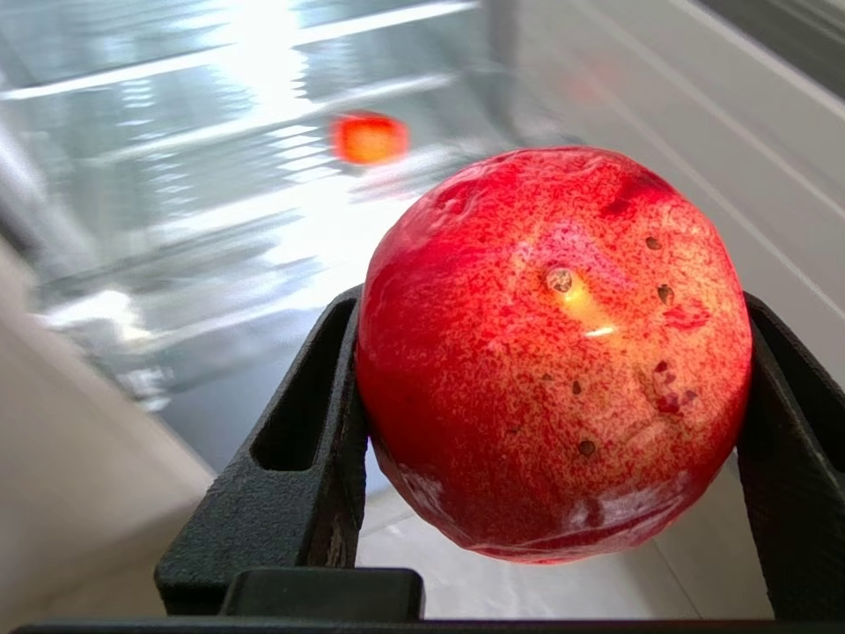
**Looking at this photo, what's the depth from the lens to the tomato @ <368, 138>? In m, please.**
0.72 m.

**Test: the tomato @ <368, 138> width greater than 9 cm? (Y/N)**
N.

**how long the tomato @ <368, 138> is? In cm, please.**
It measures roughly 10 cm.

